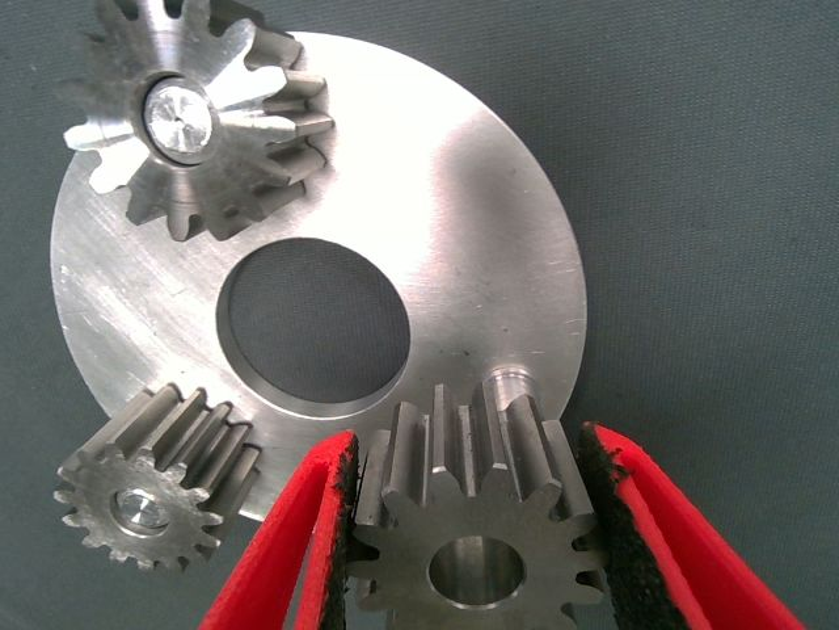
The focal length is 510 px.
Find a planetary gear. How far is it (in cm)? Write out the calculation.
Location: (155, 486)
Edge pixels: (106, 424), (220, 538)
Span in pixels = sqrt((220 - 106)^2 + (538 - 424)^2) = 161 px
True span: about 3.9 cm
Distance = focal length * true span / span in pixels = 510 * 3.9 / 161 = 12.4 cm
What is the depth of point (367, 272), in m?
0.128
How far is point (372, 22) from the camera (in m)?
0.105
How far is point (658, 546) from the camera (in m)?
0.066
